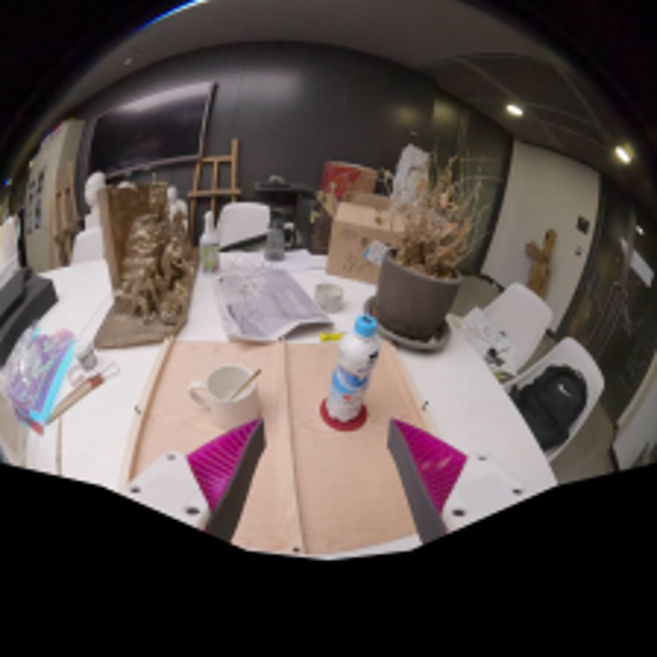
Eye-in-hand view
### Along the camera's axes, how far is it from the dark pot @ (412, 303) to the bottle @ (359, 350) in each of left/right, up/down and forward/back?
Left by 6.3in, down by 3.6in, back by 9.7in.

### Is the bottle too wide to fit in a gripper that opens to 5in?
No.

